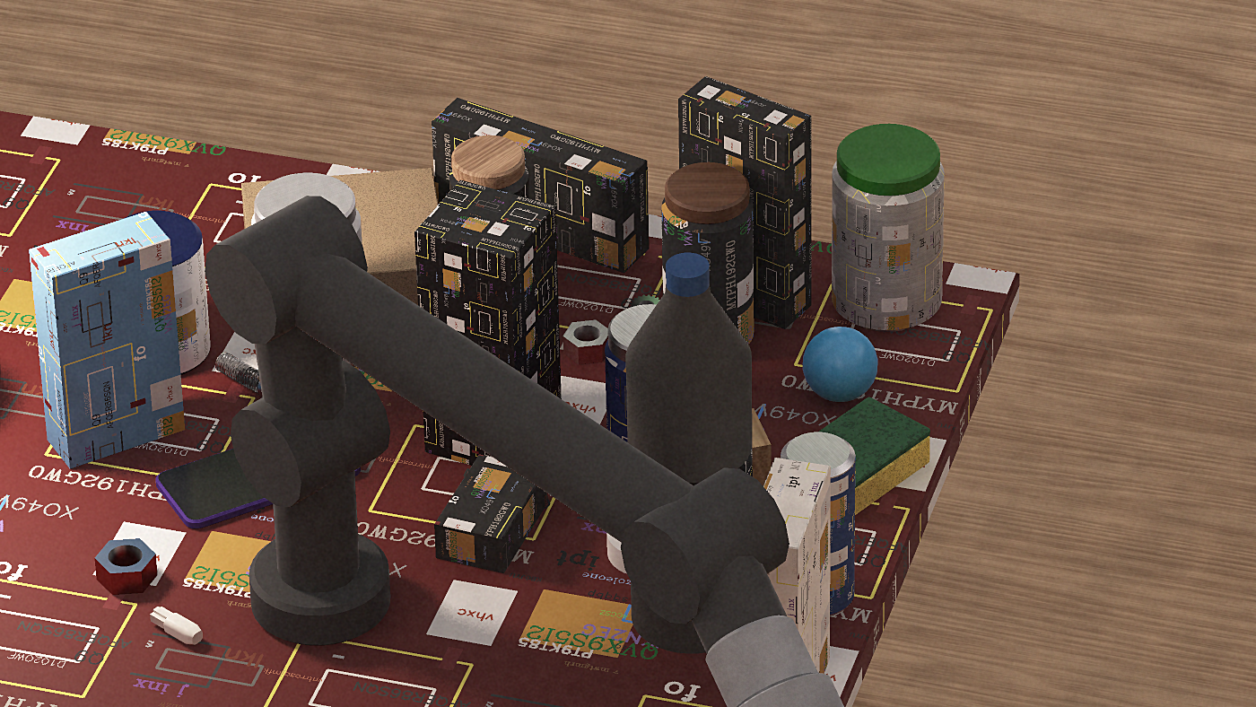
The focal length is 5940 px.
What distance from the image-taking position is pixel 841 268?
4.526 m

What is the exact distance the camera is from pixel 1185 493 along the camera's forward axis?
228.80 inches

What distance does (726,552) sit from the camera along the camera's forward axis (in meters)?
3.948

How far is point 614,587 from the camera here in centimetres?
430.3

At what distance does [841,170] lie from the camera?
14.694 feet

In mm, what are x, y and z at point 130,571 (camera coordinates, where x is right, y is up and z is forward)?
(-360, -158, 4294)

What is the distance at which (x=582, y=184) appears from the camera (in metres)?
4.582

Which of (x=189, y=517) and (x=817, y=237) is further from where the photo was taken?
(x=817, y=237)

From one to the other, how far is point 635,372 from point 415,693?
0.291 metres

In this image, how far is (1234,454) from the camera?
5.859 meters

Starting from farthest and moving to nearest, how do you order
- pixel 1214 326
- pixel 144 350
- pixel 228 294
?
pixel 1214 326 → pixel 144 350 → pixel 228 294

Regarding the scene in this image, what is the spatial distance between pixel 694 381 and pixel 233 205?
2.317ft

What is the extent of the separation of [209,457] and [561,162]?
0.380 m

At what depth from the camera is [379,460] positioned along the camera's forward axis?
4.427m

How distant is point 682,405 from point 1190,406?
1.888 meters

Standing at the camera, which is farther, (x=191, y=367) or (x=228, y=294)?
(x=191, y=367)

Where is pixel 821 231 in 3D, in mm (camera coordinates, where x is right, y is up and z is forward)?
(201, 126, 6172)

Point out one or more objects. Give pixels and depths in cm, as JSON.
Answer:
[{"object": "box", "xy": [771, 178], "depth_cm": 447.1}]
